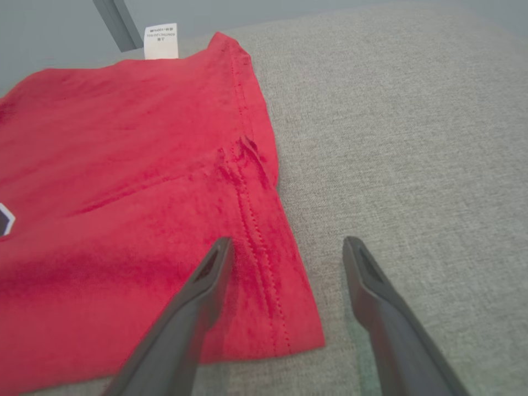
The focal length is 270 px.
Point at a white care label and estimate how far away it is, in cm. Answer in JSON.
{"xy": [160, 41], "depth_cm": 21.0}
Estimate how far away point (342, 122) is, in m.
0.16
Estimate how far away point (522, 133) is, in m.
0.14
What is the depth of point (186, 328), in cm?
6.8
